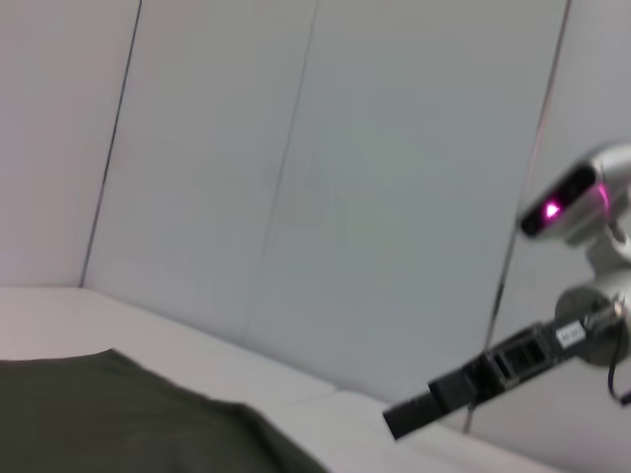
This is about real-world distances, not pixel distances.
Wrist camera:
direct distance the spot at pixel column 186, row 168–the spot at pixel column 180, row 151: 3.5 centimetres
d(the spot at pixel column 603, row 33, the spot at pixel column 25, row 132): 89.8 centimetres
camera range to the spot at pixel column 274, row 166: 101.7 centimetres
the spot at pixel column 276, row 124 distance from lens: 102.1 centimetres
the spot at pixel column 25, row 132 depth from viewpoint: 102.8 centimetres
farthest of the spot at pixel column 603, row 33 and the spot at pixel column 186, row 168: the spot at pixel column 186, row 168
